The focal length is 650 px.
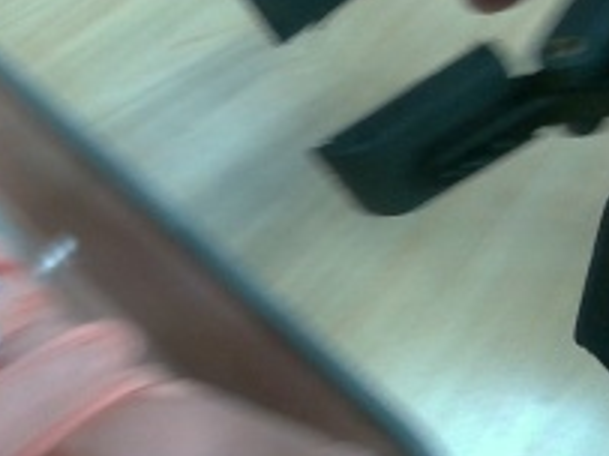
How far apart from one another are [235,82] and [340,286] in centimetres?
11.2

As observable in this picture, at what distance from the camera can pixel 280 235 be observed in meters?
0.283

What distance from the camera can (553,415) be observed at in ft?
0.918

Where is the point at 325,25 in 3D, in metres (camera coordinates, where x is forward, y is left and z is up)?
(0.346, -0.010, 0.108)

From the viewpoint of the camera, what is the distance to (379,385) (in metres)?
0.265

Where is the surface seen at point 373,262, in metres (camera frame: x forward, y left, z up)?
(0.289, -0.028, -0.015)

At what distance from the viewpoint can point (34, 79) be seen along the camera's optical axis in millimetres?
286

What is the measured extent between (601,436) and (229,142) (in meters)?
0.194

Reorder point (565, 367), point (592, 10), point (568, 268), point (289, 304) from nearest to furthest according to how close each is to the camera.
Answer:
point (592, 10) → point (289, 304) → point (565, 367) → point (568, 268)

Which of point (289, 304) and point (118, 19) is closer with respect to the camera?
point (289, 304)

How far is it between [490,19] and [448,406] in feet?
0.725

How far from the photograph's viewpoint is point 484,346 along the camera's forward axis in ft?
0.935

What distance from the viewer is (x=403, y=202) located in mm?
137

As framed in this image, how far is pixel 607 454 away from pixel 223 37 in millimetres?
248

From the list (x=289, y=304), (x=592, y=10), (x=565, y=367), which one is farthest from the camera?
(x=565, y=367)

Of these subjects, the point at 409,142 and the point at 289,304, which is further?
the point at 289,304

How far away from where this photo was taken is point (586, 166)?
0.345 metres

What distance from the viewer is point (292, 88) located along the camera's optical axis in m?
0.321

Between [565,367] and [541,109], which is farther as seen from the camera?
[565,367]

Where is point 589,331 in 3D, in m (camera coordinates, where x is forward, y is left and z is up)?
(0.098, -0.039, -0.014)

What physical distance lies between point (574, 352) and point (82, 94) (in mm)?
243

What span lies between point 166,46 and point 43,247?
5.35 inches

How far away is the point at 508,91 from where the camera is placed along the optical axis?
127mm
